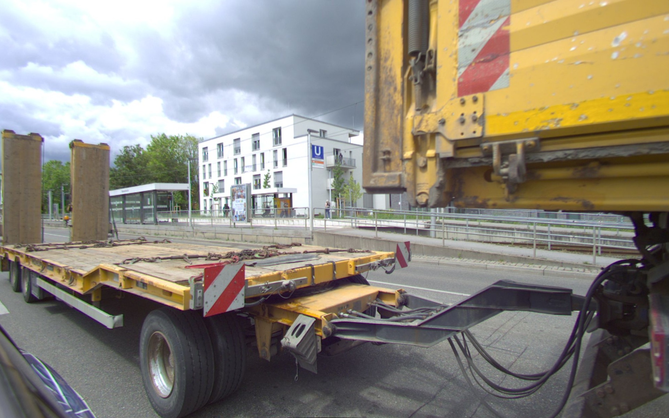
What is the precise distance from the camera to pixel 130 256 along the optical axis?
507 centimetres

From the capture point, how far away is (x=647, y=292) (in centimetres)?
643

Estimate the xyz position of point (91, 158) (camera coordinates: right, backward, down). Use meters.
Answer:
(-6.54, -9.57, -1.33)

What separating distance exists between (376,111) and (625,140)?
31174mm

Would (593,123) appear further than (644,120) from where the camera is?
Yes

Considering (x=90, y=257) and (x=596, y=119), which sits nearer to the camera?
(x=90, y=257)

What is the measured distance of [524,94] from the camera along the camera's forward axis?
110 centimetres

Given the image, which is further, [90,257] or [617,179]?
[617,179]

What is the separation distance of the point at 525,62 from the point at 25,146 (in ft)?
36.0

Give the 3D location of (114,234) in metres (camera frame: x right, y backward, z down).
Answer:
(-6.28, -10.17, 0.76)

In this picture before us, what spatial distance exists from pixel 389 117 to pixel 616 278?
856 cm

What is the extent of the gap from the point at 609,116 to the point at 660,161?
4.20 metres

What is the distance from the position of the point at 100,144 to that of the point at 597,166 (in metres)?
30.3

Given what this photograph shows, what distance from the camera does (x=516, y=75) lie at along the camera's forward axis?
3.70 feet

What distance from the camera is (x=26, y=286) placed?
245 inches

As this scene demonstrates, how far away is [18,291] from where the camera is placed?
6.76 meters

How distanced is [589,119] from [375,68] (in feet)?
104

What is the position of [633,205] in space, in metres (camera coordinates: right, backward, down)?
(21.06, -24.06, -0.18)

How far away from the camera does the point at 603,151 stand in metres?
25.1

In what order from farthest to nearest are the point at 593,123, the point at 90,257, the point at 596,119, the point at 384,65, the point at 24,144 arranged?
the point at 596,119 → the point at 593,123 → the point at 24,144 → the point at 90,257 → the point at 384,65

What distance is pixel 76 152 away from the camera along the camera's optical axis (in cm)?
934

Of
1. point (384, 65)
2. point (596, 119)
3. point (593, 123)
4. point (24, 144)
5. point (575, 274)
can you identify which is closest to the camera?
point (384, 65)

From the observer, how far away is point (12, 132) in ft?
27.6
